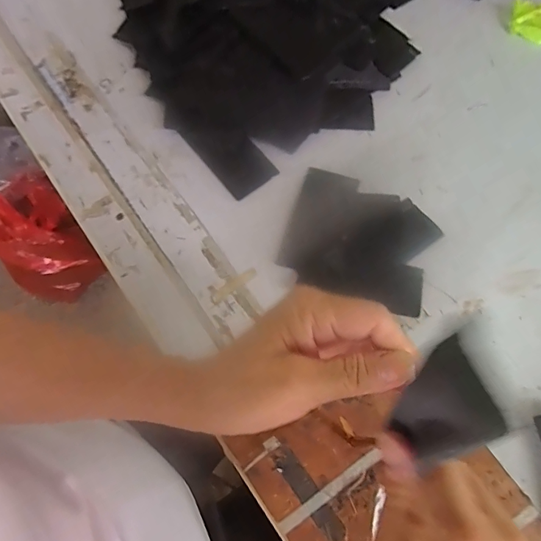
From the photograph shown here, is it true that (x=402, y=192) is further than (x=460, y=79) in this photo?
No

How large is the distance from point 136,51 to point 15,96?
14.2 centimetres

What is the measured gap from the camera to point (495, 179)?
1.420 feet

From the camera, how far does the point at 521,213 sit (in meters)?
0.414

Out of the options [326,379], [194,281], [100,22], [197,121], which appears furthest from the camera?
[100,22]

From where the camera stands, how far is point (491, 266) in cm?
39.4

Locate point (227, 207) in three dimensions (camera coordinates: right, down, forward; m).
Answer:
(-0.043, -0.062, 0.428)

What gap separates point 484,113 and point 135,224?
400mm

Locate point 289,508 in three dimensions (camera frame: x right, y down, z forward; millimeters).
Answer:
(15, 193, 318)

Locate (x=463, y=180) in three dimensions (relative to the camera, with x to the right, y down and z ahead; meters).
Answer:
(0.204, -0.093, 0.433)

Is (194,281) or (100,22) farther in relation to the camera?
(100,22)

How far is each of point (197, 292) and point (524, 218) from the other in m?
0.338

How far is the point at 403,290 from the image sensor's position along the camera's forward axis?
1.246ft

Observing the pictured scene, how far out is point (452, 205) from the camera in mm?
419

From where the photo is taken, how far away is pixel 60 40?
1.667 ft

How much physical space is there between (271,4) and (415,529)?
0.485 meters

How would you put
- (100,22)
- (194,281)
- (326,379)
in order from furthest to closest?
1. (100,22)
2. (194,281)
3. (326,379)

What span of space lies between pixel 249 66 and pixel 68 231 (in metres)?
0.736

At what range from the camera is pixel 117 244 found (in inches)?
16.41

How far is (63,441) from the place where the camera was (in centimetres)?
30.9

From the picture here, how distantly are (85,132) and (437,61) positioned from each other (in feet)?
1.314

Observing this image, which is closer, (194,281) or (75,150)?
(194,281)

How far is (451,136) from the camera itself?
457 mm
